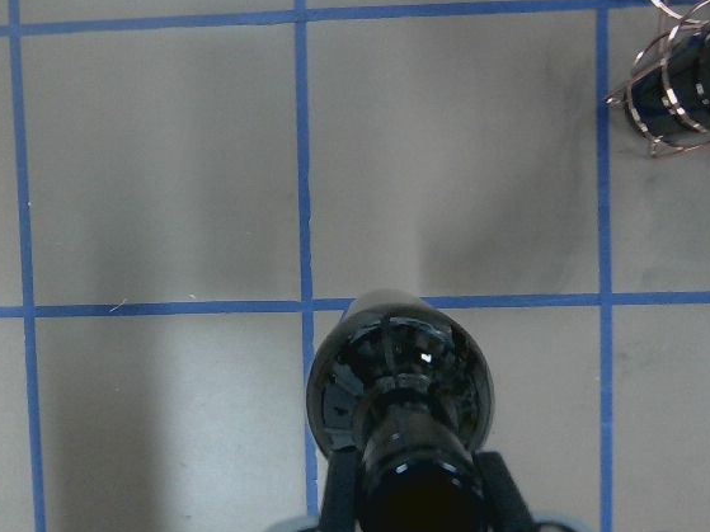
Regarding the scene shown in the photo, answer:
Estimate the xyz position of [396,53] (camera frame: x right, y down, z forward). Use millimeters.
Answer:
(34, -173, 478)

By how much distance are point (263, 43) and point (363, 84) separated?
90 millimetres

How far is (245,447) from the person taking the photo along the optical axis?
502mm

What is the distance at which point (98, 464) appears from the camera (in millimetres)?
515

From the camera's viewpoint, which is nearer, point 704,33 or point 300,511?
point 704,33

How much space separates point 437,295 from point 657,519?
260 mm

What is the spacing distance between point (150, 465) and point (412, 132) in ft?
1.180

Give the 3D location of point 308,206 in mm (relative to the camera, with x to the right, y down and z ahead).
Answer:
(-39, -50, 489)

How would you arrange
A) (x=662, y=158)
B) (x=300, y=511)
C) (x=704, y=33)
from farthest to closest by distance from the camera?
(x=300, y=511) → (x=662, y=158) → (x=704, y=33)

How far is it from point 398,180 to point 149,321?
242 millimetres

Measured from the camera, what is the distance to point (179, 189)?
49.8 cm

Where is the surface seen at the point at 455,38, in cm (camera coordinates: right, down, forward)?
(8.1, -18.4, 47.3)

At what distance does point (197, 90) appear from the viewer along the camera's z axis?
1.619ft

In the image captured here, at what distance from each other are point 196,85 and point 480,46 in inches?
9.29

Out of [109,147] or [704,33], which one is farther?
[109,147]

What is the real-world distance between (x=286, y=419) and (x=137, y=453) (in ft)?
0.438

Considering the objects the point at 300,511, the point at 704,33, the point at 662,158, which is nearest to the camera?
the point at 704,33

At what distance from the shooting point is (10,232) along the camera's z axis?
51.3 cm

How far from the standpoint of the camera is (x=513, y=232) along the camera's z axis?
47.6 cm

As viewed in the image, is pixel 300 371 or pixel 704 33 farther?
pixel 300 371

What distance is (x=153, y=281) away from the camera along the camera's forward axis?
0.504 metres

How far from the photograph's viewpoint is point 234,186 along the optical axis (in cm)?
49.4

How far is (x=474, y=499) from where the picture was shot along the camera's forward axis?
0.129m
